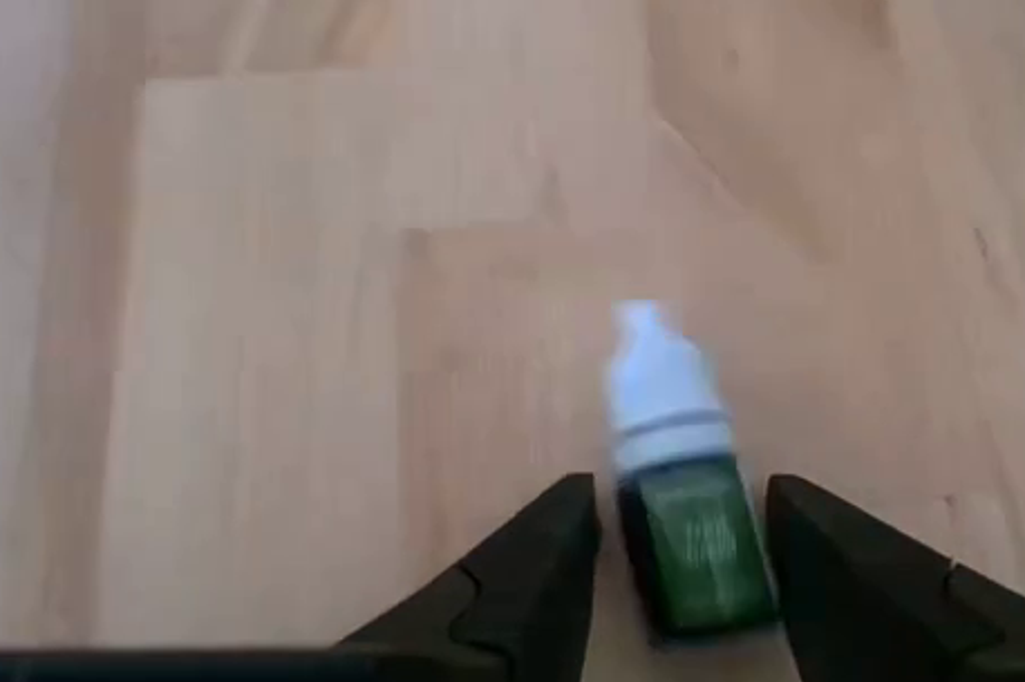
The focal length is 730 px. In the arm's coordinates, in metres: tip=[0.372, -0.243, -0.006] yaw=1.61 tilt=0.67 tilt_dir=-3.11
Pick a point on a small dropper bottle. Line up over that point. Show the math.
Small dropper bottle: at (683, 504)
Spot straight below the gripper: (683, 512)
Gap right in the image ~ -0.001 m
Gap up in the image ~ -0.001 m
Image right, in the arm's axes = (cos(yaw), sin(yaw)) = (cos(1.61), sin(1.61)) = (-0.039, 0.999)
Image up, in the arm's axes = (-sin(yaw), cos(yaw)) = (-0.999, -0.039)
Move = gap right * image right + gap up * image up = -0.001 * (-0.039, 0.999) + (-0.001) * (-0.999, -0.039) = (0.001, -0.001) m
New position = tip + move = (0.372, -0.243) + (0.001, -0.001) = (0.373, -0.244) m
Distance to move = sqrt(0.001**2 + (-0.001)**2) = 0.001 m
Already lined up (within 0.02 m)? 0.001 < 0.02, so yes
